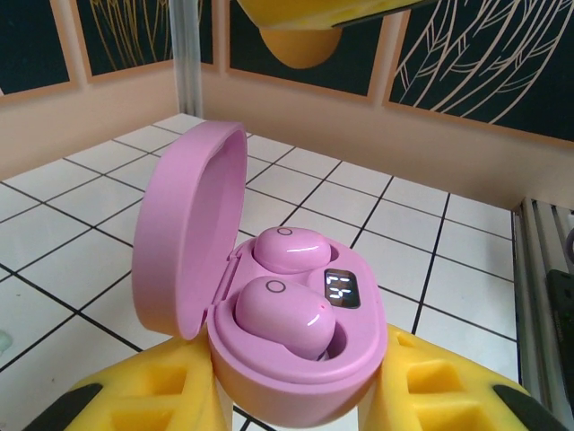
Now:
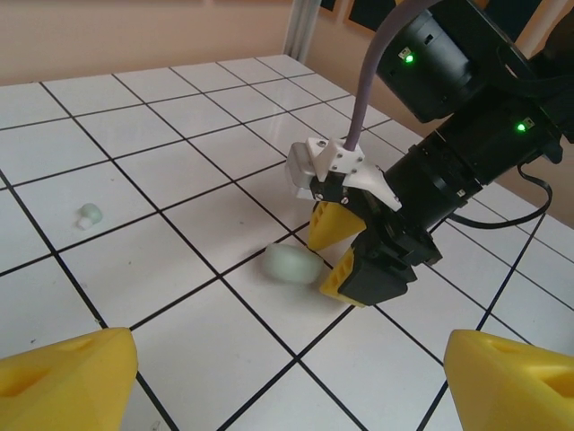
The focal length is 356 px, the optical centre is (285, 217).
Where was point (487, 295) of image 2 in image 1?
[418, 289]
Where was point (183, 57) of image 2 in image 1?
[76, 144]
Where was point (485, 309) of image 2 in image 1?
[417, 301]
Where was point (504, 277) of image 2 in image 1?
[428, 265]
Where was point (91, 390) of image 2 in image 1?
out of view
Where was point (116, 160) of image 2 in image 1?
[19, 272]
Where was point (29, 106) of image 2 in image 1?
out of view
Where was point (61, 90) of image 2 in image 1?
out of view
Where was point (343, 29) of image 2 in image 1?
[229, 77]
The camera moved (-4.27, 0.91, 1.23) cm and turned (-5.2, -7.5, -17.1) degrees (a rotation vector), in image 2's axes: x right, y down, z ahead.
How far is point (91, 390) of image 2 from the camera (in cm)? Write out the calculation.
In image 1: out of view, so can't triangulate
Depth by eye ≈ 7.5 cm
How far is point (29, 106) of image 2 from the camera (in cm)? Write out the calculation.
In image 1: out of view, so can't triangulate
Depth by eye ≈ 43.7 cm
